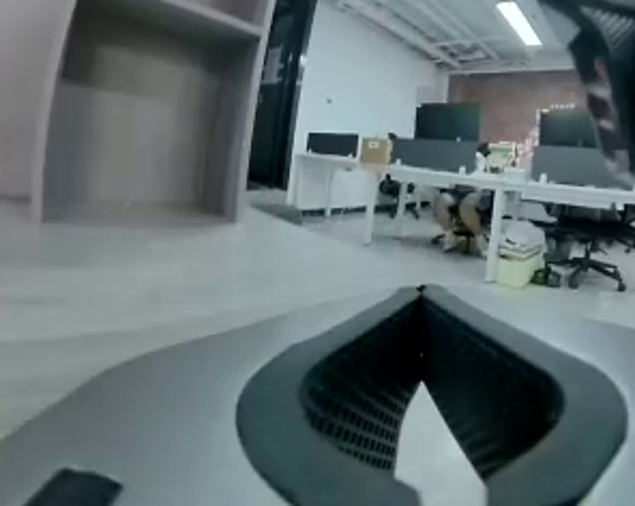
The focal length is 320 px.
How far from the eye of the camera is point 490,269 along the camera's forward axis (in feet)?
7.08

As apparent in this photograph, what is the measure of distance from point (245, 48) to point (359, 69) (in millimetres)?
3601

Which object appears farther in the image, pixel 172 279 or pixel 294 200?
pixel 294 200

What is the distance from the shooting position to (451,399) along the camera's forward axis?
10.2 centimetres

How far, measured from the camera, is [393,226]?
3.84 metres

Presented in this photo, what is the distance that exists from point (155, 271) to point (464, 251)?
9.965 ft

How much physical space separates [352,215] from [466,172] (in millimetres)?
2020

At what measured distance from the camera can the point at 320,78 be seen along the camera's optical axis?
10.707ft

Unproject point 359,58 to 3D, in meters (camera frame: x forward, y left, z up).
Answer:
(3.421, -0.400, 2.297)

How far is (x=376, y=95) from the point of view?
3.71m

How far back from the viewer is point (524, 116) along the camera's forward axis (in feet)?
11.46

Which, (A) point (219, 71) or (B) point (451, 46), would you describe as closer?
(A) point (219, 71)

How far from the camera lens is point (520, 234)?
2.09 metres

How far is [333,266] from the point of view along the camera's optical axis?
0.37m

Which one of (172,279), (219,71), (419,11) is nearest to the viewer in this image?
(172,279)

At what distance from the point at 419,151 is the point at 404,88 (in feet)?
6.99

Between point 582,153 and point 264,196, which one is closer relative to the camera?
point 582,153

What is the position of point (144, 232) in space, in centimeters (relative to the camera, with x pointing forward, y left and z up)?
(38.6, 20.0, 1.5)

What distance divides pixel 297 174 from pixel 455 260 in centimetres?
188.4

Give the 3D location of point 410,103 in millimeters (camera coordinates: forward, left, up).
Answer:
(4056, -1240, 2050)

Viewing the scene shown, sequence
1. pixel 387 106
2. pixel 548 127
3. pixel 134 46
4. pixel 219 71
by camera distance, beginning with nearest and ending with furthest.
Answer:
pixel 134 46 < pixel 219 71 < pixel 548 127 < pixel 387 106

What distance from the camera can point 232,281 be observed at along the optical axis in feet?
1.00

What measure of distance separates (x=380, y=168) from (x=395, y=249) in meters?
0.82
